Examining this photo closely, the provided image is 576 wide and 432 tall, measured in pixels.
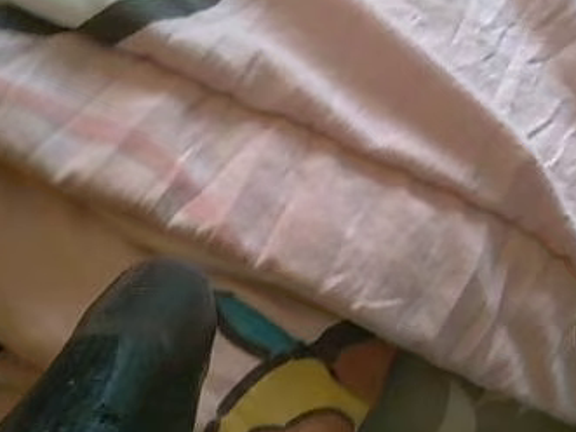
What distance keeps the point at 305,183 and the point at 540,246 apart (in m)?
0.09

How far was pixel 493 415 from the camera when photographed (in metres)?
0.28

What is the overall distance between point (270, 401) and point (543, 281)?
0.10 meters

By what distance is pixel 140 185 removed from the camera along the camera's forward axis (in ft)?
0.69

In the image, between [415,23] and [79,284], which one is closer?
[79,284]

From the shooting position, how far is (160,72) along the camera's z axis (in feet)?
0.73

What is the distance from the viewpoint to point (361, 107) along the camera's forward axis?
0.770 feet

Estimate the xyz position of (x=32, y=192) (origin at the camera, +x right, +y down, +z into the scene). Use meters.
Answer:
(-0.075, -0.006, 0.214)

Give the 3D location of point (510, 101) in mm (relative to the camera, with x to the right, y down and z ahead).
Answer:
(81, -41, 252)

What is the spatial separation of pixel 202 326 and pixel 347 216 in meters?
0.14

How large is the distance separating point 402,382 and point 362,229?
7.9 centimetres

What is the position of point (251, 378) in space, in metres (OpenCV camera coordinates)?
(-0.011, 0.051, 0.218)

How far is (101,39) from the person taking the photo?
0.22 metres

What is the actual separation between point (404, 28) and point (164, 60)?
83 millimetres

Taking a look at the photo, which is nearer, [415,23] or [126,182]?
[126,182]

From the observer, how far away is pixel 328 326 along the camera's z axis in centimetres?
22.7

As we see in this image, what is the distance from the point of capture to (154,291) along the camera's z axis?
88 mm

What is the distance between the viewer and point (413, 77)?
0.789ft

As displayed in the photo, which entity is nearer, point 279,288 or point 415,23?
point 279,288

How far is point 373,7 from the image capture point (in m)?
0.25

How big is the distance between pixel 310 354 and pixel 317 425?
0.02 metres
